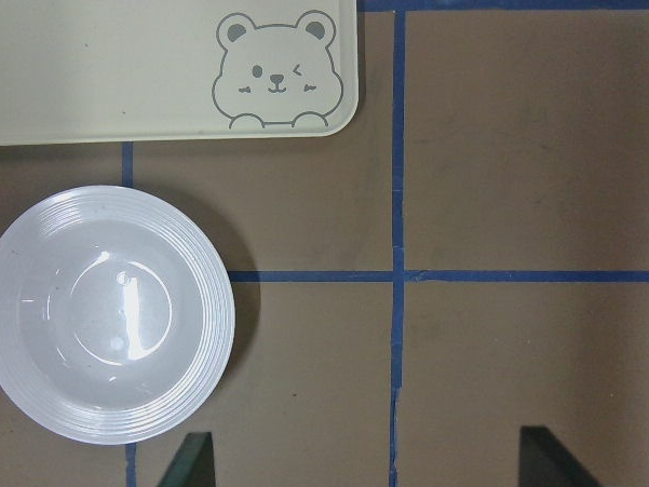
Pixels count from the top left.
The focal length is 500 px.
Question: If the photo were rotated 180 degrees, which side would the round plate seen at (106,310) end up on, right or left?
Answer: right

Question: Would a gripper nudging the tray seen at (102,69) straight to the image's vertical midline push it left or right?
Answer: right

